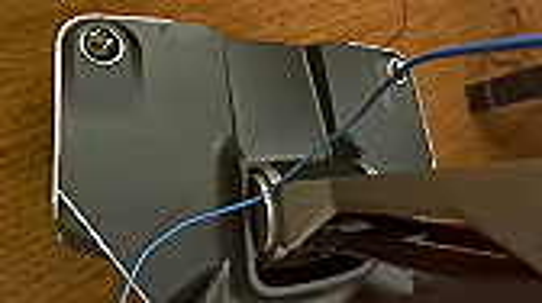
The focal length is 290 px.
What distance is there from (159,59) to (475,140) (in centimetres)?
121.1

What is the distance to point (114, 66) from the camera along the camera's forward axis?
0.406m

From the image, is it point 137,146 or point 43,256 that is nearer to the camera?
point 137,146

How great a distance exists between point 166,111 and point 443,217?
36.7 cm

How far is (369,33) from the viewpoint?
97.6 centimetres

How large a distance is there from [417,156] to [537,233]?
510mm

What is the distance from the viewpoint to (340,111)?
1.834ft

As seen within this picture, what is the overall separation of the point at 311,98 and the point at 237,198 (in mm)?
258

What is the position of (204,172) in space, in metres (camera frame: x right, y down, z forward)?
(-0.093, 0.029, 0.413)

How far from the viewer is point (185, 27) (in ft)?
1.502

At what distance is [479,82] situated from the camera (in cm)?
116.7

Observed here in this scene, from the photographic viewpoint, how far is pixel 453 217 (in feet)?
0.584

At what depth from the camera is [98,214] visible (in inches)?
14.01

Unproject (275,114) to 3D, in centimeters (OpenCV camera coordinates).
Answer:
(0.9, -6.4, 49.9)

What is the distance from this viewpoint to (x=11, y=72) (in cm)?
57.8

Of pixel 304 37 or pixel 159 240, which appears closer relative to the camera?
pixel 159 240

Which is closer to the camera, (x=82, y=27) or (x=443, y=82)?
(x=82, y=27)

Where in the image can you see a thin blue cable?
(204, 217)
